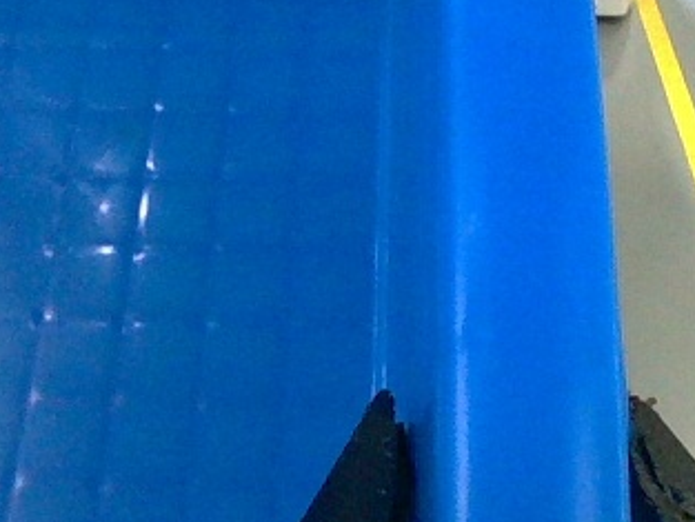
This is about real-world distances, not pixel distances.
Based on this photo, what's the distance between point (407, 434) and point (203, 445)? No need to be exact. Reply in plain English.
The distance separating point (407, 434) and point (203, 445) is roughly 6 inches.

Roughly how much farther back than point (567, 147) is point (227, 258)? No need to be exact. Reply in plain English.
The distance from the camera to point (227, 258) minus the distance to point (567, 147) comes out to 6 inches.

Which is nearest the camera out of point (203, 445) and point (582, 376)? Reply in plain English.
Of point (203, 445) and point (582, 376), the camera is closer to point (582, 376).

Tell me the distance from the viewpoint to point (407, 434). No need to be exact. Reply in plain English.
Point (407, 434) is at a depth of 3 inches.

